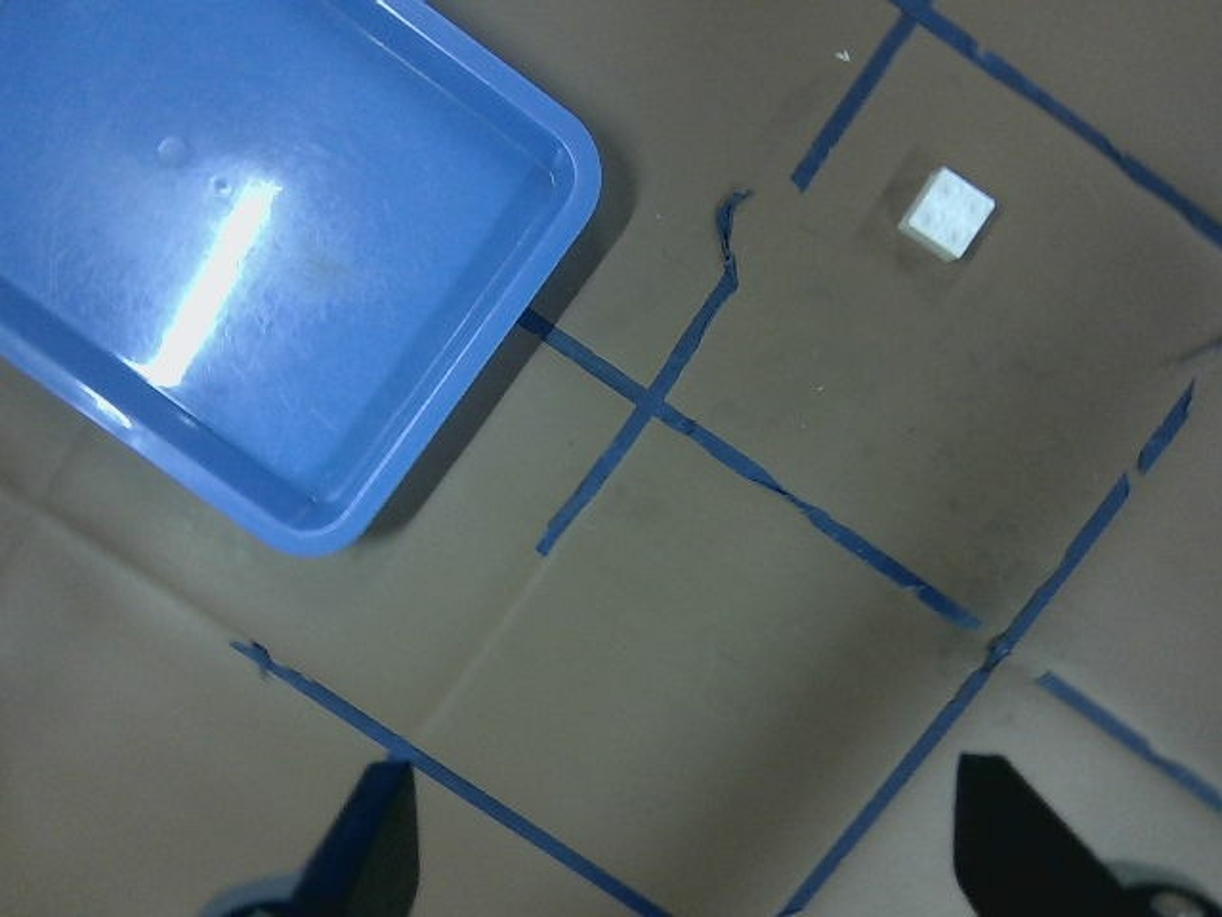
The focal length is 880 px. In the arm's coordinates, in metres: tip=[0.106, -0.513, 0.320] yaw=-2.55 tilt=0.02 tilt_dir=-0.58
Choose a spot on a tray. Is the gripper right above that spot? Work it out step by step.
Tray: at (287, 214)
Going straight down, the gripper lands at: (645, 523)
Offset right in the image ≈ -0.185 m
Offset up in the image ≈ 0.168 m
Image right, in the arm's axes = (cos(yaw), sin(yaw)) = (cos(-2.55), sin(-2.55)) = (-0.830, -0.558)
Image up, in the arm's axes = (-sin(yaw), cos(yaw)) = (0.558, -0.830)
Move = offset right * image right + offset up * image up = -0.185 * (-0.830, -0.558) + 0.168 * (0.558, -0.830) = (0.247, -0.036) m
New position = tip + move = (0.106, -0.513) + (0.247, -0.036) = (0.353, -0.549) m
Length of the move = sqrt(0.247^2 + (-0.036)^2) = 0.250 m
Lined up (within 0.02 m)? 0.250 >= 0.02, so no
